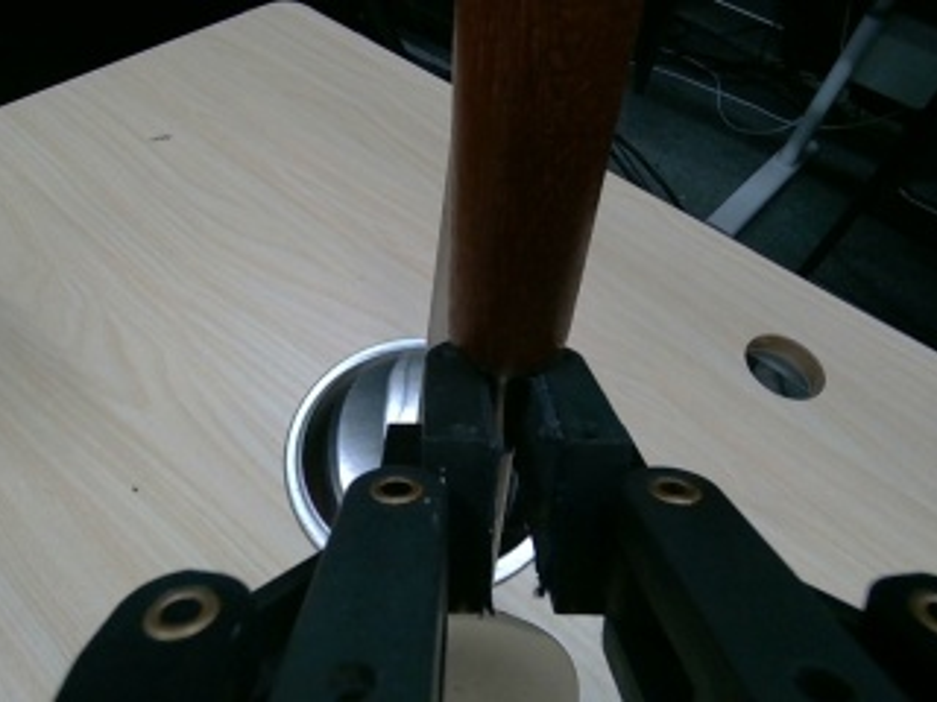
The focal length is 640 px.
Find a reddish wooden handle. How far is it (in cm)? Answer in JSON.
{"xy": [543, 51], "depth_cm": 6.8}
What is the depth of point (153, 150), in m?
0.46
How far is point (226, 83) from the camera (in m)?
0.51
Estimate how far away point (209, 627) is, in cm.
5.6
